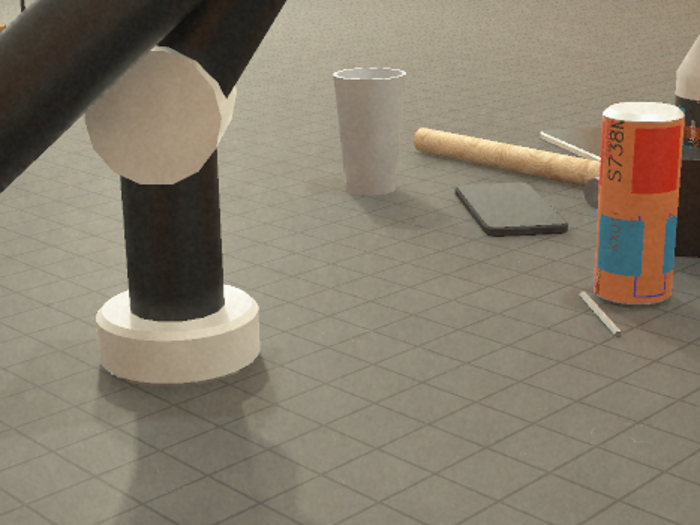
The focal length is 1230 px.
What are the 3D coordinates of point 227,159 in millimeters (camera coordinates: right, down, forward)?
(-129, -108, 1294)

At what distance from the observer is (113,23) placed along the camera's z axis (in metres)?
0.62

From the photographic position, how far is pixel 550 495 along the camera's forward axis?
59.9 cm

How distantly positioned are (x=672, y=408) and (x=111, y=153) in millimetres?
346

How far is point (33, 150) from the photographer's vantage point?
638mm

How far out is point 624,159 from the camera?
2.679ft

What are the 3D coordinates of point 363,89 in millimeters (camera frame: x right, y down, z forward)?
(12, -155, 1106)

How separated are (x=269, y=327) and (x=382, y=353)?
0.09 m

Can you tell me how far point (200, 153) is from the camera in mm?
691

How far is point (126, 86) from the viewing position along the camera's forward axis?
0.68 meters

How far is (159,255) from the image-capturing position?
2.372 feet

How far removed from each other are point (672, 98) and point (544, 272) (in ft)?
2.42

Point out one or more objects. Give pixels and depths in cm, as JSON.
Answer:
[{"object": "can", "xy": [637, 203], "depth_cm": 82.1}, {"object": "hammer", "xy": [513, 159], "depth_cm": 120.6}, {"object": "phone", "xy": [510, 210], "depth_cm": 105.7}, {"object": "cup", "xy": [369, 126], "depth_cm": 111.9}]

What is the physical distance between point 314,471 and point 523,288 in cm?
31.3

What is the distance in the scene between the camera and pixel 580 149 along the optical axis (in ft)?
4.19
